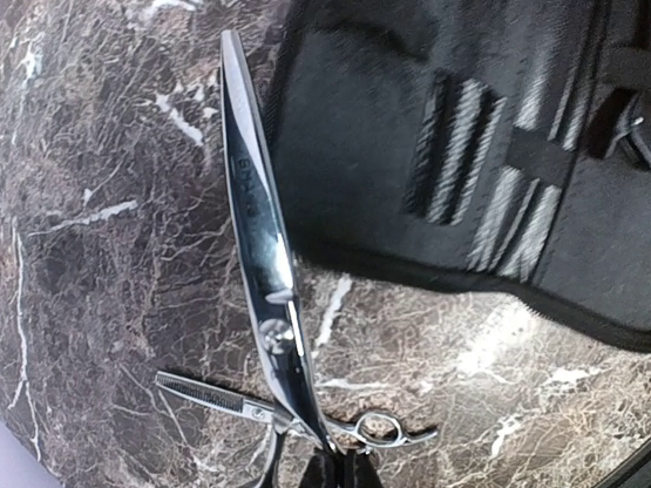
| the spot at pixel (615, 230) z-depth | 14.2 centimeters. |
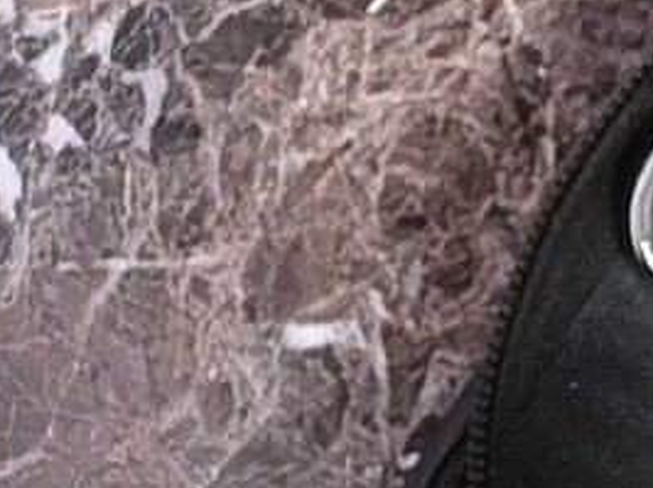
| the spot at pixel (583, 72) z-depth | 10.0 centimeters. |
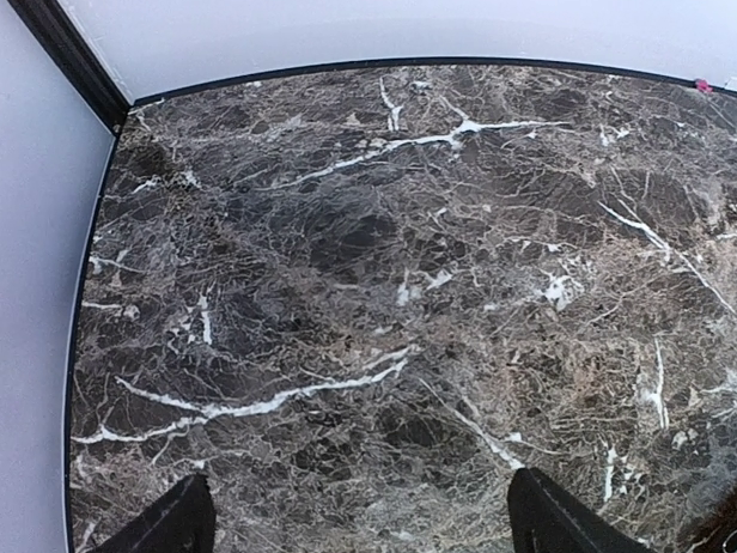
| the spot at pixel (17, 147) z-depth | 27.0 centimeters. |
